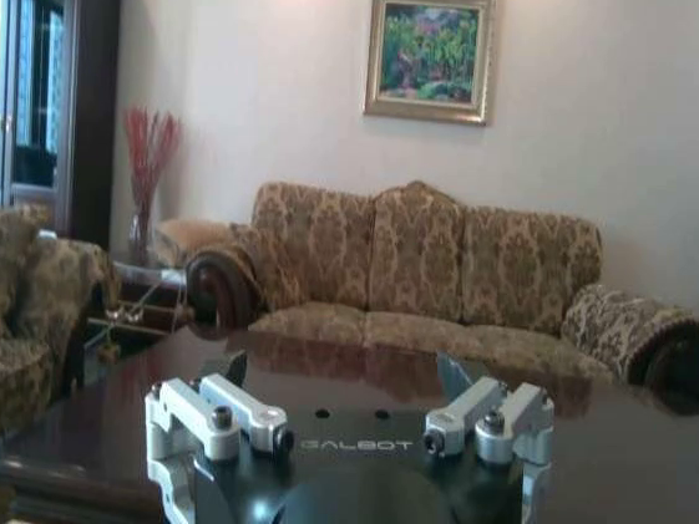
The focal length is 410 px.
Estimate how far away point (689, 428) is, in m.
1.078
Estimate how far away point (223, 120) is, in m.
2.895
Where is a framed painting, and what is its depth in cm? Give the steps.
Pixel: (430, 62)
Endpoints: (370, 48), (491, 57)
Apparent size = sqrt((491 - 370)**2 + (57 - 48)**2) = 121 px
True size ~ 78.6 cm
Distance from the camera = focal length * true size / apparent size = 410 * 78.6 / 121 = 266.3 cm
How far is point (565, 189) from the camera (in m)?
2.602
